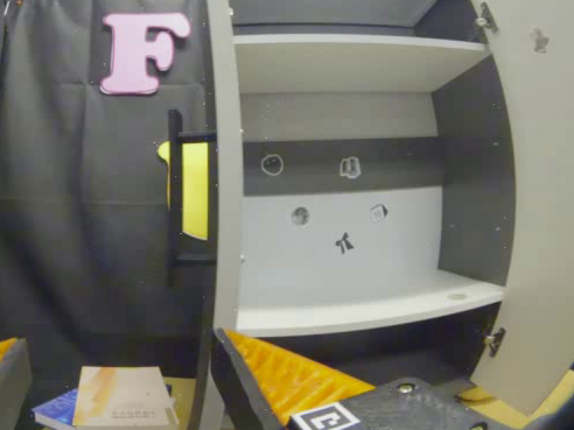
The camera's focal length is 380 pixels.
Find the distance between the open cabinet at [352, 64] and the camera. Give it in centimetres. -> Around 59.5 centimetres.
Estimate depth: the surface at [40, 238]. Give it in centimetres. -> Maybe 90.5 centimetres.
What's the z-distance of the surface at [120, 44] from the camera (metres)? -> Around 1.070 metres.
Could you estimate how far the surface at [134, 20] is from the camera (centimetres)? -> Estimated at 109.1 centimetres.
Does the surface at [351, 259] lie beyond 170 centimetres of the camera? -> no
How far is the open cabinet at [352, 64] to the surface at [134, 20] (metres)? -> Estimated: 0.957 metres.
